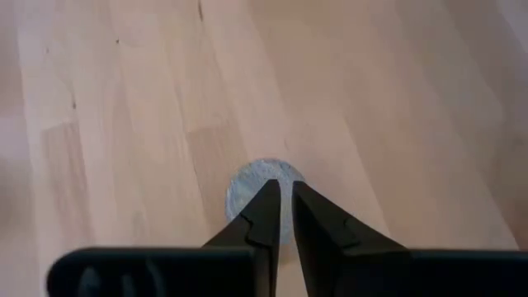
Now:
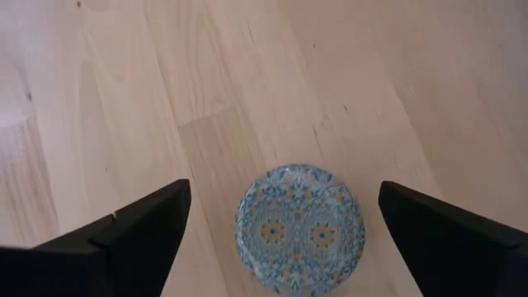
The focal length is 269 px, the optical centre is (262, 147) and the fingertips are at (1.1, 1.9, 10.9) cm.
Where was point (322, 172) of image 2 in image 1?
[285, 165]
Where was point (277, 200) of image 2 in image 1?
[254, 180]
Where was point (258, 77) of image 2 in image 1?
[247, 101]
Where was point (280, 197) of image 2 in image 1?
[256, 179]
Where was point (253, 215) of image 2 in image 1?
[238, 192]
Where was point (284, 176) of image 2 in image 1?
[260, 164]
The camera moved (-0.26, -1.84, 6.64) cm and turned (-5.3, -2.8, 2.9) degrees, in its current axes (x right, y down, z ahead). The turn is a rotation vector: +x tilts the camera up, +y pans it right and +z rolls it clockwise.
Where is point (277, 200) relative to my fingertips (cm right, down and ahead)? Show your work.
Same point in image 1: (254, 180)
Lens distortion: small
With the camera's turn undone = (254, 180) rotated by (5.3, 2.8, -2.9) degrees = (268, 155)
Disparity in y = 155 - 200 = -45 px
Pixels from centre = 155 - 147 = 8 px
Depth = (focal length * move down - pixels from centre * move ahead) / disparity = (269 * (-1.84) - 8 * 6.64) / (-45) = (-494.96 - 53.12) / (-45) = -548.08 / (-45) = 12.2 cm
Right of the camera = (x - centre x) * depth / focal length = (277 - 262) * 12.2 / 269 = 0.7 cm
Down from the camera = (y - centre y) * depth / focal length = (200 - 147) * 12.2 / 269 = 2.4 cm
From the fingertips = (right, down, depth) - fingertips = (0.7, 2.4, 12.2) - (1.1, 1.9, 10.9) = (-0.4, 0.5, 1.3) cm
Between the fingers? maybe
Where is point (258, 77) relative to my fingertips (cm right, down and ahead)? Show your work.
Same point in image 1: (247, 101)
Lens distortion: small
With the camera's turn undone = (247, 101) rotated by (5.3, 2.8, -2.9) degrees = (257, 76)
Disparity in x = 257 - 258 = -1 px, too small to triangulate
Depth by eye ~ 17.5 cm
Right of the camera = (x - centre x) * depth / focal length = (258 - 262) * 17.5 / 269 = -0.3 cm
Down from the camera = (y - centre y) * depth / focal length = (77 - 147) * 17.5 / 269 = -4.6 cm
From the fingertips = (right, down, depth) - fingertips = (-0.3, -4.6, 17.5) - (1.1, 1.9, 10.9) = (-1.4, -6.5, 6.6) cm
Between the fingers? no
